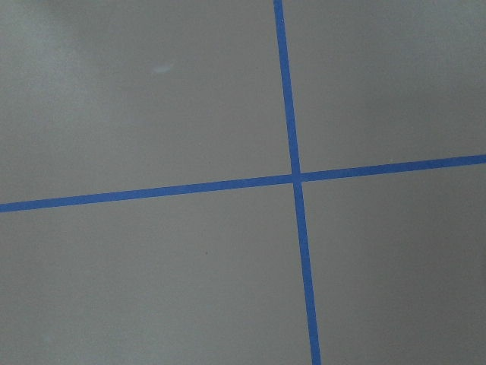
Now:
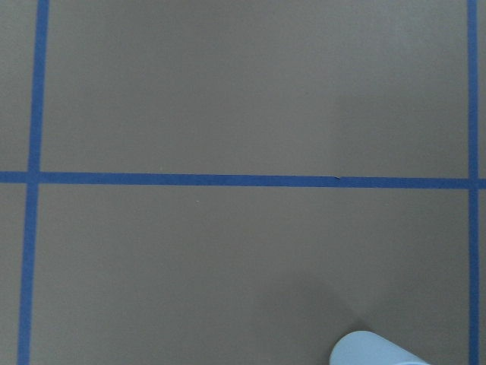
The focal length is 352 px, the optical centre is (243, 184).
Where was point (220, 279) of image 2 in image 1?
[449, 242]
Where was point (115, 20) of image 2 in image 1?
[340, 50]
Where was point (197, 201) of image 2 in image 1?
[423, 182]
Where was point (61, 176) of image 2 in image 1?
[317, 174]
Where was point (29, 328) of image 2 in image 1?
[309, 291]
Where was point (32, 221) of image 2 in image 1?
[300, 211]
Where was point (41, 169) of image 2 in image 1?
[301, 171]
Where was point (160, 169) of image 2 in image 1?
[391, 161]
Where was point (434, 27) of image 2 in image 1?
out of view
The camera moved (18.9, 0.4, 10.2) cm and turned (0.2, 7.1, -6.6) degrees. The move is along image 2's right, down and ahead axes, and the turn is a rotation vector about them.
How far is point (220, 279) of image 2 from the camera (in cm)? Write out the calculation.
Match in image 1: (449, 242)
Lens distortion: small
Corrected for the turn = (449, 242) rotated by (-0.2, -7.1, 6.6) degrees = (387, 259)
Parallax in x = 387 - 220 = 167 px
Pixels from centre = 387 - 243 = 144 px
Depth = (focal length * move right - pixels from centre * move ahead) / parallax = (352 * 18.9 - 144 * 10.2) / 167 = (6652.8 - 1468.8) / 167 = 5184 / 167 = 31.0 cm
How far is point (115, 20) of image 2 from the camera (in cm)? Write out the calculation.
Match in image 1: (340, 50)
Lens distortion: small
Corrected for the turn = (340, 50) rotated by (-0.2, -7.1, 6.6) degrees = (308, 64)
Parallax in x = 308 - 115 = 193 px
Pixels from centre = 308 - 243 = 65 px
Depth = (focal length * move right - pixels from centre * move ahead) / parallax = (352 * 18.9 - 65 * 10.2) / 193 = (6652.8 - 663) / 193 = 5989.8 / 193 = 31.0 cm
